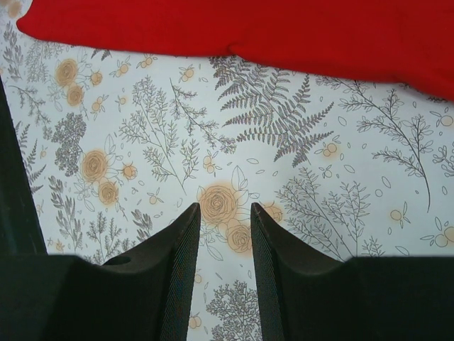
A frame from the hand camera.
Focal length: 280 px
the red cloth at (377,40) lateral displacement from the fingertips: Right: 13.8 centimetres.
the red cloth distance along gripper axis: 17.4 centimetres.
